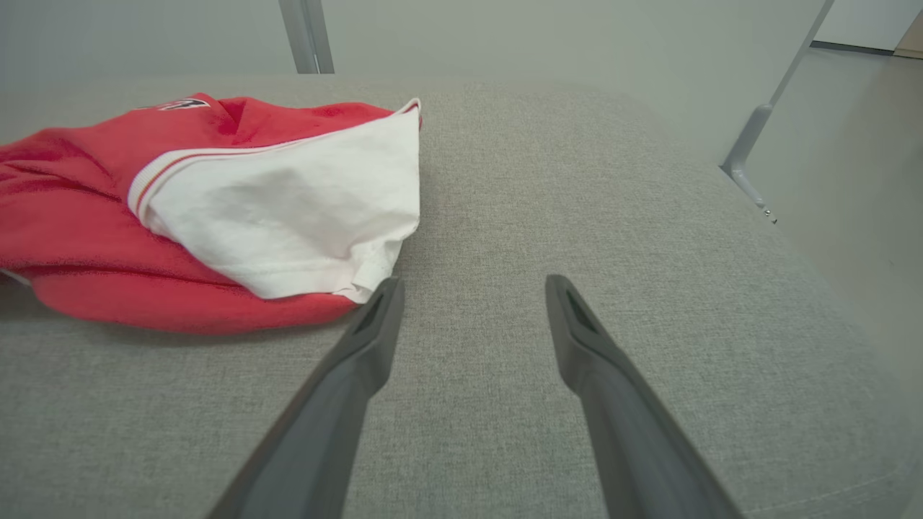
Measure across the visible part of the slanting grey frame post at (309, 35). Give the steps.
Physical span ≈ 7.3 cm
Endpoints: (288, 40), (326, 32)
Apparent span = √((326 − 288)² + (40 − 32)²) = 39 px
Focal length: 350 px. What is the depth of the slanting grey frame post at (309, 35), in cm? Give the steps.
Distance = focal length × physical span ÷ apparent span = 350 × 7.3 ÷ 39 = 65.5 cm
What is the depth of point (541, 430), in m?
0.154
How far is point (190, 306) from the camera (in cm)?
15.3
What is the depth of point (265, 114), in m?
0.214
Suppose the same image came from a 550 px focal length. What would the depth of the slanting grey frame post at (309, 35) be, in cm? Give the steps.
Distance = focal length × physical span ÷ apparent span = 550 × 7.3 ÷ 39 = 102.9 cm
